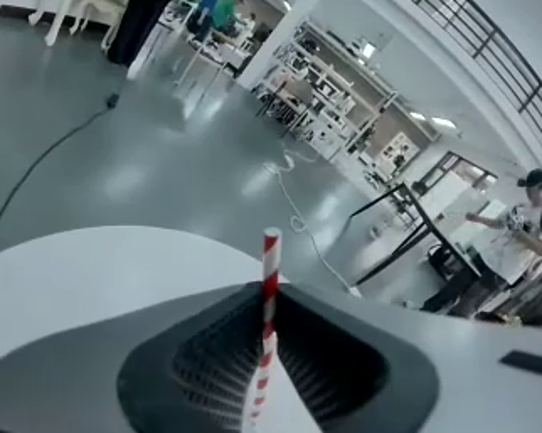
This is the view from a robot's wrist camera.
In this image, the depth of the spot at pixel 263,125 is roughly 335cm.
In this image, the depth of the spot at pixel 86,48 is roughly 157cm.
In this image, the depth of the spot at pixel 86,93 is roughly 129cm.
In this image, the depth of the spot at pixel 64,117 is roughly 107cm.
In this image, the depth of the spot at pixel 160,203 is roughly 125cm.
